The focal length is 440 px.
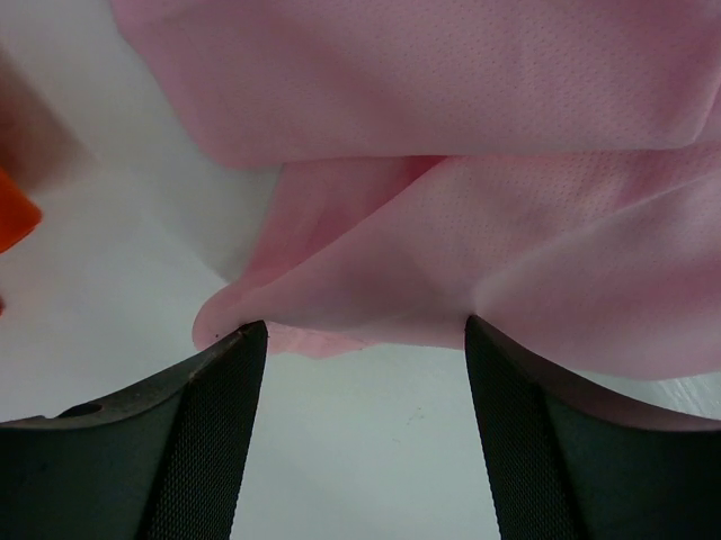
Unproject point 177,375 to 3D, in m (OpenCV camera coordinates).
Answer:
(-0.041, 0.022, 0.095)

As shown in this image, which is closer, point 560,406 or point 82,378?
point 560,406

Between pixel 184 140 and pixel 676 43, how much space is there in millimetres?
132

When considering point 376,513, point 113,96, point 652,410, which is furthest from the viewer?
point 376,513

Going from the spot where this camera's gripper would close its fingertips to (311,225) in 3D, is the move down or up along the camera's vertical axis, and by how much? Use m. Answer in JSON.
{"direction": "up", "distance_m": 0.033}

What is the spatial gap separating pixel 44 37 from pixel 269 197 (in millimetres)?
80

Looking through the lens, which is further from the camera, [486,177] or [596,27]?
[486,177]

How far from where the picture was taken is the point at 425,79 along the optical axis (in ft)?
0.318

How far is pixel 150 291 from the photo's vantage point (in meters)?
0.183

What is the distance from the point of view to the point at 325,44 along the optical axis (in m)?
0.101

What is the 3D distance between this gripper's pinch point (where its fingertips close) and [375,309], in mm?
12

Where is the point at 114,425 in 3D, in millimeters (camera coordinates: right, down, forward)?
(-37, 22, 64)

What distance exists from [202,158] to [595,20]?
0.116 m

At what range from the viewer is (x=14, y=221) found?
129mm

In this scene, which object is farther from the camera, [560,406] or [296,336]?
[296,336]

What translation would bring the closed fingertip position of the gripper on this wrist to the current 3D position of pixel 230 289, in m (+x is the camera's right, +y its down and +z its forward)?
(-0.046, -0.012, 0.004)

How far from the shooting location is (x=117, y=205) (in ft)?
0.527

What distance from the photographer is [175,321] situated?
0.190 metres

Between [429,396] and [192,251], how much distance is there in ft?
0.375

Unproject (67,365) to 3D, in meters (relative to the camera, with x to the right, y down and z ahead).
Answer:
(-0.152, 0.047, 0.221)

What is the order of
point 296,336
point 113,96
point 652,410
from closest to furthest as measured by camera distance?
point 652,410 → point 113,96 → point 296,336

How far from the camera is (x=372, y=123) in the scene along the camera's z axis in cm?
11.1

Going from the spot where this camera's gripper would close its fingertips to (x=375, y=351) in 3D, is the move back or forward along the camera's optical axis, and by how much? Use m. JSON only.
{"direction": "forward", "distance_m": 0.031}

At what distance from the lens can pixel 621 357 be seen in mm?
142

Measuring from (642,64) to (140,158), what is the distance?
0.477 ft

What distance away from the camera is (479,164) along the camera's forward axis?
11.2 cm

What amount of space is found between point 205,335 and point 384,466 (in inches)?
4.90
